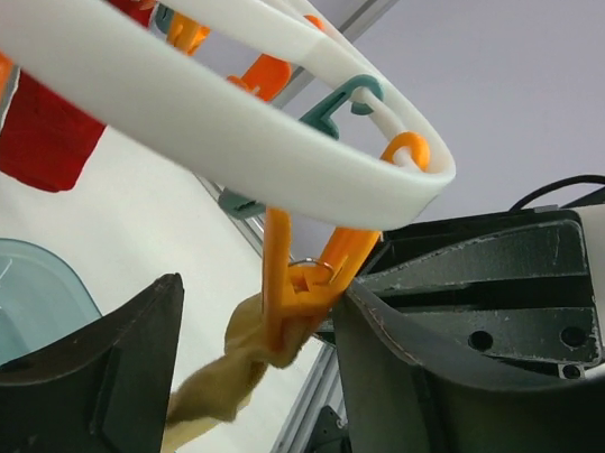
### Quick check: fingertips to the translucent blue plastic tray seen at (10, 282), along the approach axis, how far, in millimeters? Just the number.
144

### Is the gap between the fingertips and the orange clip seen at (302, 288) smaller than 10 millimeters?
No

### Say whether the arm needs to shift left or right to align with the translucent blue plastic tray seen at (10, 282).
left

